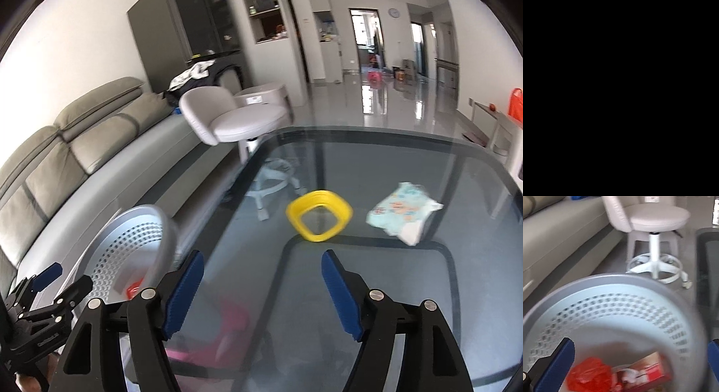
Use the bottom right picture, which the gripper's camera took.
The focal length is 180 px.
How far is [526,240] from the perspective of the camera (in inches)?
20.21

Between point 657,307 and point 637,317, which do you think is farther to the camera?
point 637,317

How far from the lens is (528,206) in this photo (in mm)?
902

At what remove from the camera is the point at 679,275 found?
878 millimetres

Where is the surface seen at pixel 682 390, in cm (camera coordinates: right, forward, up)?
(5.4, 14.3, -9.0)

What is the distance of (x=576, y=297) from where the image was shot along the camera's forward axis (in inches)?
12.39

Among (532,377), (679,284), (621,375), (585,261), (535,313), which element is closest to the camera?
(532,377)

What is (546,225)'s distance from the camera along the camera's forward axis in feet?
2.022

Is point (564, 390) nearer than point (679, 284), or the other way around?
point (564, 390)

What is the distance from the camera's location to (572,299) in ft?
1.029

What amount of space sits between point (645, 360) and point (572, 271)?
0.547m

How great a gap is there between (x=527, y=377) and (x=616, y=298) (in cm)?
26.3

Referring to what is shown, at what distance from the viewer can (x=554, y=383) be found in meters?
0.080

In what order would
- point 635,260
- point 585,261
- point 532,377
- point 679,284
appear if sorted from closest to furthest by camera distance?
point 532,377 → point 585,261 → point 679,284 → point 635,260

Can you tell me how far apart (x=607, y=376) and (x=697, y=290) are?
9.00 inches

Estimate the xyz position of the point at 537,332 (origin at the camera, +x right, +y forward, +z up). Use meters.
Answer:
(-0.138, 0.272, -0.063)

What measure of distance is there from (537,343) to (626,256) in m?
1.059

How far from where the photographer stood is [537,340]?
0.885 ft

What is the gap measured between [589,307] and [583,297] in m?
0.025

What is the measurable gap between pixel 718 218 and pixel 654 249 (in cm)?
198.5

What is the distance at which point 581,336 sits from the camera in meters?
0.351

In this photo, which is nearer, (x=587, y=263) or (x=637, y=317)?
(x=637, y=317)

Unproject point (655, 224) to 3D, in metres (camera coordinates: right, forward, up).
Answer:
(0.129, 0.657, 0.267)
